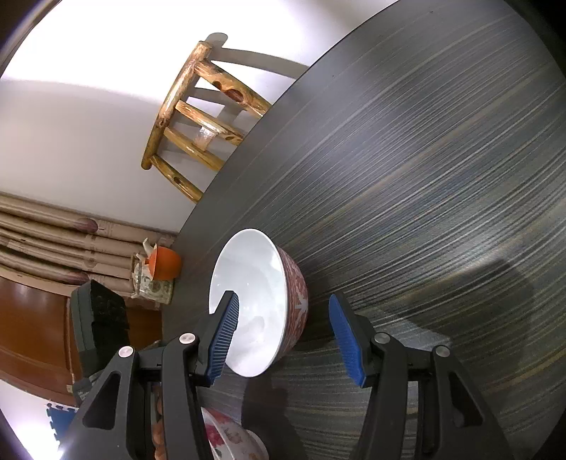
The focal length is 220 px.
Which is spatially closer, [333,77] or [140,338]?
[333,77]

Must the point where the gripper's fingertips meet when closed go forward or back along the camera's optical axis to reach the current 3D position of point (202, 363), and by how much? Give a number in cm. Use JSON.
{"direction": "back", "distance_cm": 6.2}

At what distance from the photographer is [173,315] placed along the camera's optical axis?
1.596 ft

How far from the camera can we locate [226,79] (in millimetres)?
310

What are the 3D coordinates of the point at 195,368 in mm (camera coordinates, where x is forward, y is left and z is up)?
(65, 32, -47)

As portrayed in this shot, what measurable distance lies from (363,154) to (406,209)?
60 millimetres

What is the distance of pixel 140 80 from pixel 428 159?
54.7 cm

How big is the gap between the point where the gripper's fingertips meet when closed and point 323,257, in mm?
56

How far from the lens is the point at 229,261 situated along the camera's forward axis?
195 mm

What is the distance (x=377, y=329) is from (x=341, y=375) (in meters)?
0.046

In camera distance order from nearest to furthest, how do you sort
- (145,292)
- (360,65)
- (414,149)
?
(414,149), (360,65), (145,292)

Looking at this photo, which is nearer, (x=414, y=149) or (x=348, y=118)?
(x=414, y=149)

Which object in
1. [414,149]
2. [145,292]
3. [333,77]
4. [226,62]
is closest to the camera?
[414,149]

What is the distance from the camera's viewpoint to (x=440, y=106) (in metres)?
0.106

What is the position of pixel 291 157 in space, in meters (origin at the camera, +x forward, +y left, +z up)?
(0.226, -0.010, 0.089)

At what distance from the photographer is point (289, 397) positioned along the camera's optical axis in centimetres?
16.1

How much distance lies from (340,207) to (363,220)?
0.025 m

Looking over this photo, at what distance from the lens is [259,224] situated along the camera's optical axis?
0.247 metres

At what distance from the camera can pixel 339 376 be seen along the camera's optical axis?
13.3 cm

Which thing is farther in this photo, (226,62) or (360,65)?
(226,62)

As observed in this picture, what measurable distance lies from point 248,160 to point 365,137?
19.3 centimetres

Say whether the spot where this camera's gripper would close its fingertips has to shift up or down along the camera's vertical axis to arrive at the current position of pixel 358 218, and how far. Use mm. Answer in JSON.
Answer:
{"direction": "up", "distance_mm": 51}

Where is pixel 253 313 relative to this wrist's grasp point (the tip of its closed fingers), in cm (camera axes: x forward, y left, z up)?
(6.6, 2.8, -3.3)

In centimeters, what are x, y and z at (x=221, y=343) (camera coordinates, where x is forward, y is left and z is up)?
(8.5, 2.6, -4.5)

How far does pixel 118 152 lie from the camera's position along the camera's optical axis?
1.574 ft

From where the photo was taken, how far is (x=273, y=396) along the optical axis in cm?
17.6

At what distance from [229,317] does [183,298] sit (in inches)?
15.50
